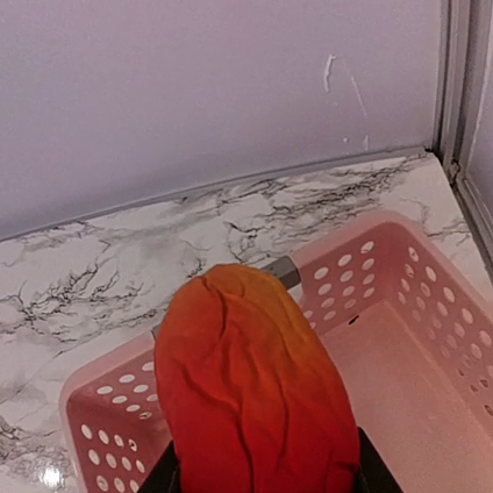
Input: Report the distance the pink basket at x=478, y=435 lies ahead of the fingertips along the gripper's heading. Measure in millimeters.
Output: 66 millimeters
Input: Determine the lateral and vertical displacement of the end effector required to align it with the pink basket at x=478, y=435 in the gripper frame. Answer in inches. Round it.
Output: 5 inches to the right; 4 inches down
